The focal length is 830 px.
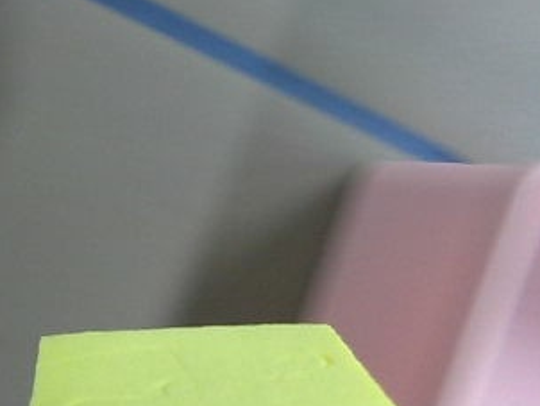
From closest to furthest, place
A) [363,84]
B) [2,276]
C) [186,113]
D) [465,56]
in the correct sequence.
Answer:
[2,276] < [186,113] < [363,84] < [465,56]

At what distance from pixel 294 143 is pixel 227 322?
8.0 centimetres

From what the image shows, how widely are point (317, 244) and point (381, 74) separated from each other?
80 millimetres

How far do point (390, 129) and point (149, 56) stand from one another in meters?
0.12

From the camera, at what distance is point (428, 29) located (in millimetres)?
383

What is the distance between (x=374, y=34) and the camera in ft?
1.21

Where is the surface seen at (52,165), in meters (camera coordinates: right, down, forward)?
(-0.082, -0.014, 0.307)

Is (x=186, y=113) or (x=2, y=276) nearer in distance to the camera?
(x=2, y=276)

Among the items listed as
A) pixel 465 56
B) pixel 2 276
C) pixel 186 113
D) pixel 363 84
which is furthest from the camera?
pixel 465 56

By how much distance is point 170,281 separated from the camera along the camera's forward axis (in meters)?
0.34

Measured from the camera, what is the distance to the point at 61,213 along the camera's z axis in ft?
1.02

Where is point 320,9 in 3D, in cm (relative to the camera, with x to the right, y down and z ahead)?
(2.2, -8.2, 35.5)

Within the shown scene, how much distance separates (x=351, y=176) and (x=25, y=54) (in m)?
0.15

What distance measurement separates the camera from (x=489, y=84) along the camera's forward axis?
0.41 metres

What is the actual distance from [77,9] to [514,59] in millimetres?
216

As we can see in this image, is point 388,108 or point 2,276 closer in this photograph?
point 2,276

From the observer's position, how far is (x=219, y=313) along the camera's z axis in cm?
35.2

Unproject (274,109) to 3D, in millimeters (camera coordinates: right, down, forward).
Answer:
(2, -39, 350)

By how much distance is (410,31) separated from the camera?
14.91 inches

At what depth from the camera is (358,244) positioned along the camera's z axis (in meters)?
0.36

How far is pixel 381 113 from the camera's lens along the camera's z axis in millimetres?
377

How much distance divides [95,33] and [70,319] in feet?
0.36
